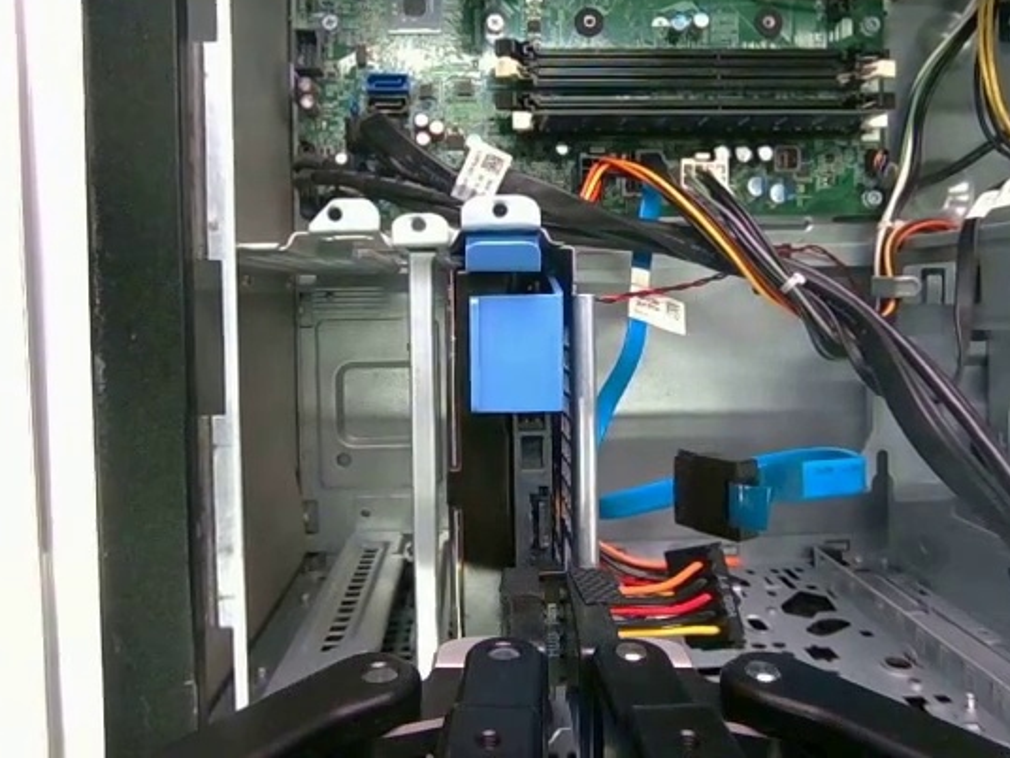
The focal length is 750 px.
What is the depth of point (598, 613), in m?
0.135
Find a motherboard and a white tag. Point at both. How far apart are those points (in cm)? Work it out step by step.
Motherboard: at (551, 4), depth ≈ 30.7 cm
White tag: at (664, 313), depth ≈ 26.8 cm
Gap across the image ≈ 13.3 cm
Depth gap = 30.7 − 26.8 = 3.9 cm
Total distance = √(gap across the image² + depth gap²) = √(13.3² + 3.9²) = 13.9 cm
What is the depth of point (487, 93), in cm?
30.5
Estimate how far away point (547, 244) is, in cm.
17.3
